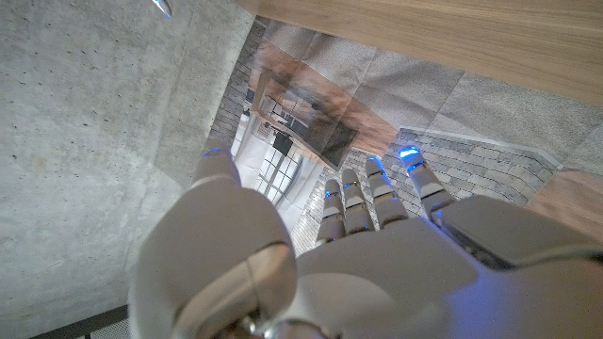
What's the z-distance of the spot at pixel x=236, y=75 from the camera? Tell me briefly.
Answer:
88.2 centimeters, roughly.
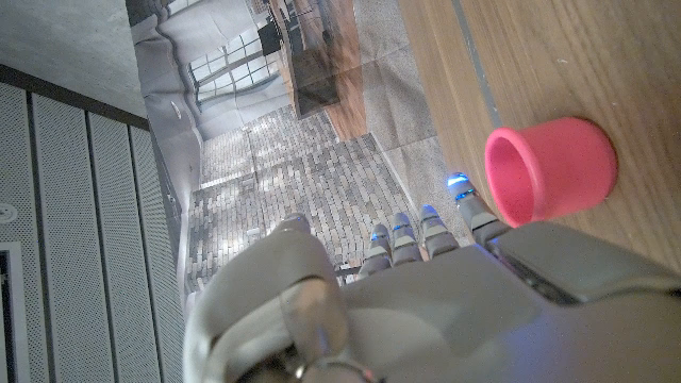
What's the z-distance of the spot at pixel x=234, y=128 from the camera? Tell me briefly.
Answer:
68.8 centimeters, roughly.
